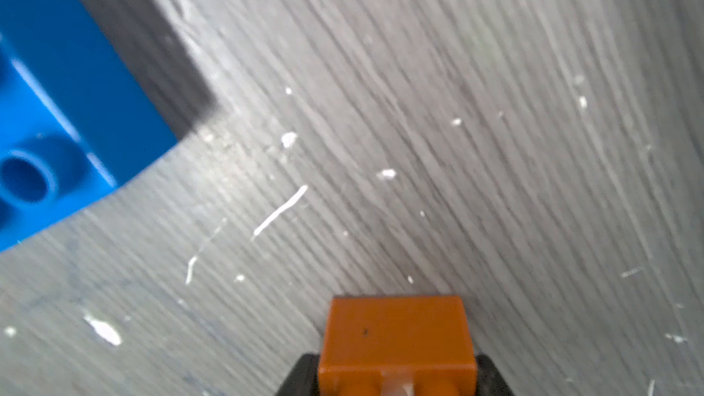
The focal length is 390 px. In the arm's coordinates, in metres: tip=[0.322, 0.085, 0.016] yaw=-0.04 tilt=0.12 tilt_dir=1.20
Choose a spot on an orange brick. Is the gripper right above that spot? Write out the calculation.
Orange brick: pixel (399, 354)
Spot straight below the gripper: (412, 372)
Gap right in the image: about -0.003 m
Gap up in the image: about 0.017 m
Image right, in the arm's axes = (cos(yaw), sin(yaw)) = (cos(-0.04), sin(-0.04)) = (0.999, -0.040)
Image up, in the arm's axes = (-sin(yaw), cos(yaw)) = (0.040, 0.999)
Move = gap right * image right + gap up * image up = -0.003 * (0.999, -0.040) + 0.017 * (0.040, 0.999) = (-0.002, 0.017) m
Goal = tip + move = (0.322, 0.085) + (-0.002, 0.017) = (0.320, 0.102) m
Length of the move = sqrt((-0.002)^2 + 0.017^2) = 0.017 m
Lined up (within 0.02 m)? 0.017 < 0.02, so yes
